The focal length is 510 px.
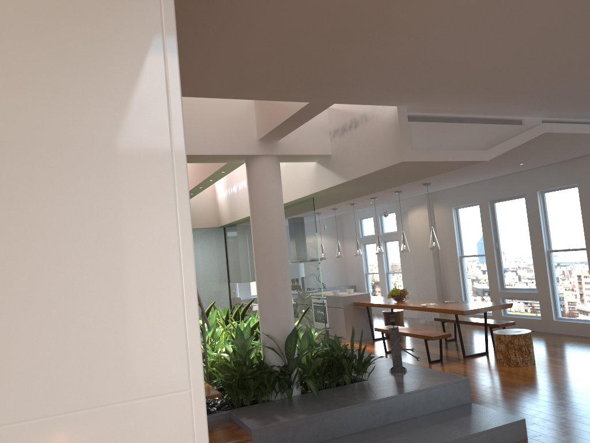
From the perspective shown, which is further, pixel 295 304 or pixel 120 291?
pixel 295 304

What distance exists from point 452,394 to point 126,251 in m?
4.15

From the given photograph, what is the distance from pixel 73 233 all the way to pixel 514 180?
896cm

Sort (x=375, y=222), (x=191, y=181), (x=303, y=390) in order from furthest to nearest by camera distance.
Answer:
(x=375, y=222) > (x=191, y=181) > (x=303, y=390)

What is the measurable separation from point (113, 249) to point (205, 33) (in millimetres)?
1678

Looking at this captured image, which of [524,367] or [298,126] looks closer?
[298,126]

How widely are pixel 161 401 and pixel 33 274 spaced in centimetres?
37

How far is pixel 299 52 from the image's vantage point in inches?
110

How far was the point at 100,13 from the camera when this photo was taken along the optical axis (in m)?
1.13

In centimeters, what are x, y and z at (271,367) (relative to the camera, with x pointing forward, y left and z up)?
(445, 21, -127)

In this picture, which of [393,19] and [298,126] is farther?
[298,126]

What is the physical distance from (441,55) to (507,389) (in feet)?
13.0

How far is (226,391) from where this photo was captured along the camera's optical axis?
14.8 feet

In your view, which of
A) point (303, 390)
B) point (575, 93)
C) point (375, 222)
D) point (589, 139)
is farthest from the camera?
point (375, 222)

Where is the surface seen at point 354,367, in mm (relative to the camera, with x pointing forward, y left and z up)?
(4899, -566, -1395)

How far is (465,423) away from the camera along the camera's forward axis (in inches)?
161

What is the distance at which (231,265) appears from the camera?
8775 mm

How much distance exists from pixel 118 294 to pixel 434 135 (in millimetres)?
3681

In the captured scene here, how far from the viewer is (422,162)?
4133 mm

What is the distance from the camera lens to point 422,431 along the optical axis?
4.01m

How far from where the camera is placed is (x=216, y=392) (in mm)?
4322

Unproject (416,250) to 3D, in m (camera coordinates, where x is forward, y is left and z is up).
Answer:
(11.27, -2.69, -0.63)

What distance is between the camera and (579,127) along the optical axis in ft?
16.0
